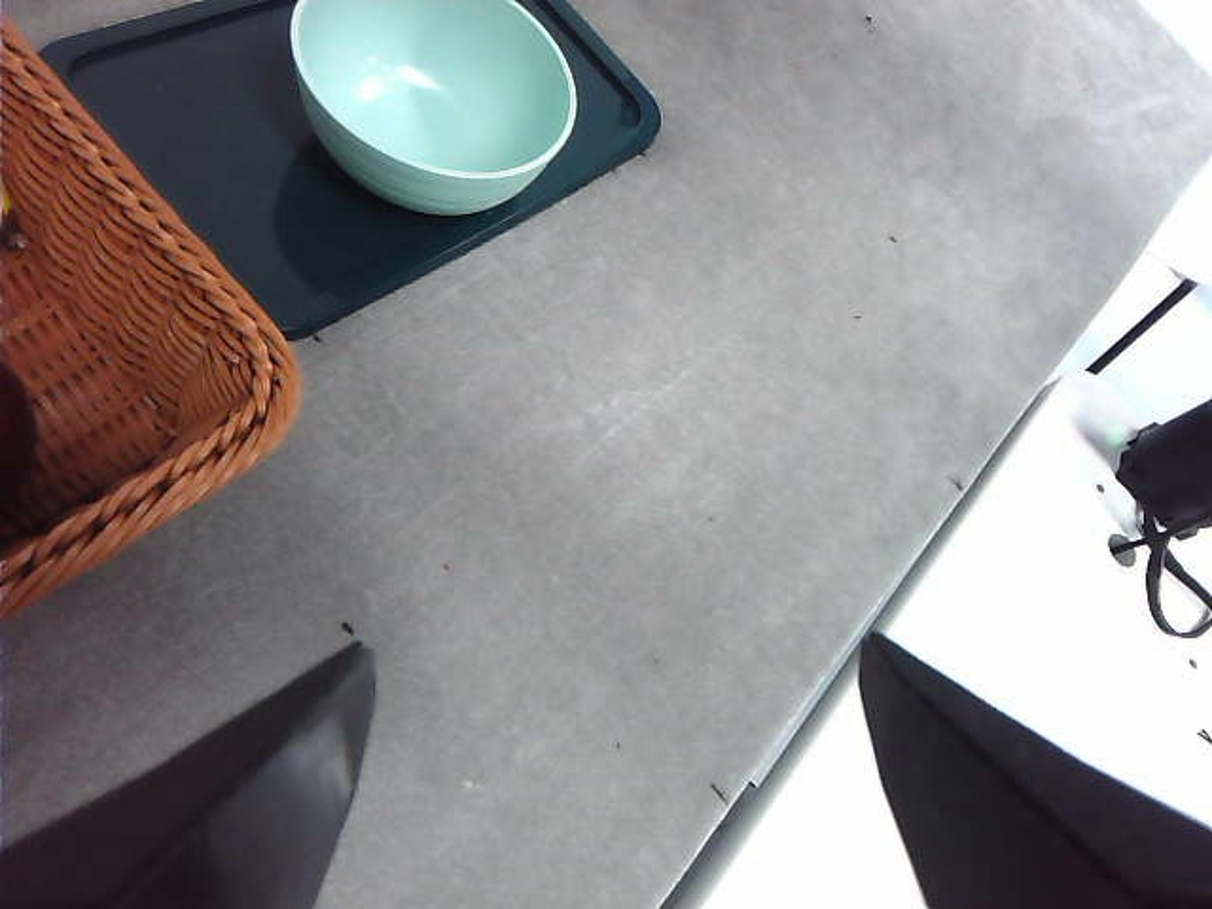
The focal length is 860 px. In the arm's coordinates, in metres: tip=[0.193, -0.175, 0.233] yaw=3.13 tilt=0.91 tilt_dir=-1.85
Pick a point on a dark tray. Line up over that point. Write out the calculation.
Dark tray: at (211, 114)
Spot straight below the gripper: (430, 829)
Gap right in the image ≈ -0.128 m
Gap up in the image ≈ 0.286 m
Image right, in the arm's axes = (cos(yaw), sin(yaw)) = (cos(3.13), sin(3.13)) = (-1.000, 0.012)
Image up, in the arm's axes = (-sin(yaw), cos(yaw)) = (-0.012, -1.000)
Move = gap right × image right + gap up × image up = -0.128 × (-1.000, 0.012) + 0.286 × (-0.012, -1.000) = (0.125, -0.288) m
Goal = tip + move = (0.193, -0.175) + (0.125, -0.288) = (0.318, -0.463) m
Length of the move = √(0.125² + (-0.288)²) = 0.314 m
Lined up to begin with (within 0.02 m)? 0.314 ≥ 0.02, so no
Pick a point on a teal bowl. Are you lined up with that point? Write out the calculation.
Teal bowl: at (432, 97)
Spot straight below the gripper: (430, 829)
Gap right in the image ≈ -0.036 m
Gap up in the image ≈ 0.332 m
Image right, in the arm's axes = (cos(yaw), sin(yaw)) = (cos(3.13), sin(3.13)) = (-1.000, 0.012)
Image up, in the arm's axes = (-sin(yaw), cos(yaw)) = (-0.012, -1.000)
Move = gap right × image right + gap up × image up = -0.036 × (-1.000, 0.012) + 0.332 × (-0.012, -1.000) = (0.032, -0.332) m
Goal = tip + move = (0.193, -0.175) + (0.032, -0.332) = (0.225, -0.507) m
Length of the move = √(0.032² + (-0.332)²) = 0.334 m
Lined up (within 0.02 m)? 0.334 ≥ 0.02, so no
